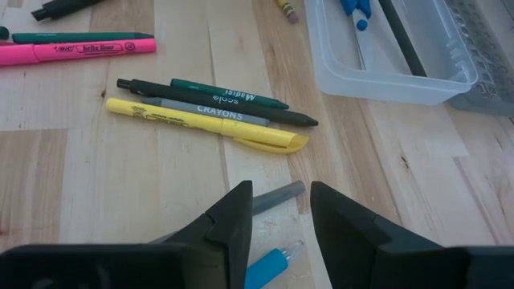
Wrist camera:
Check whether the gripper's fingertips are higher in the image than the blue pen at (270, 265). yes
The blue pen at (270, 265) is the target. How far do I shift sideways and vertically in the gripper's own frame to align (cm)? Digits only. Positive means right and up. -0.4, -6.0
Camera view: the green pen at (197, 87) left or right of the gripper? left
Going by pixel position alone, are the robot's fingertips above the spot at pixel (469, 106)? no
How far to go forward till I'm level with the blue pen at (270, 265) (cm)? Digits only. 2.0
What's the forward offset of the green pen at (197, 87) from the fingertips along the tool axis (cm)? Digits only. 9.4
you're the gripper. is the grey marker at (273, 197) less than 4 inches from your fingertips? yes
